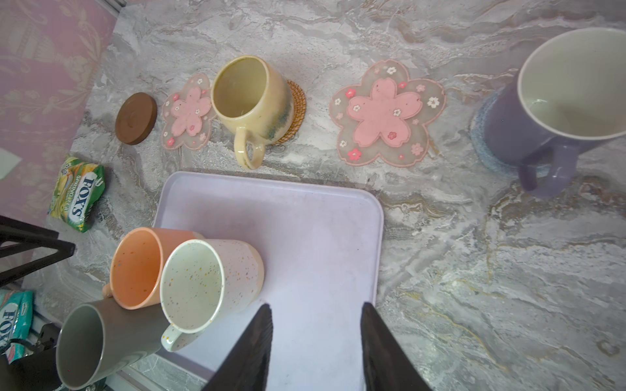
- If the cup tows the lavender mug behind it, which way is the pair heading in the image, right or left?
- Left.
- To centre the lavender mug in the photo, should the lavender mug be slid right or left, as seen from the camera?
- Left.
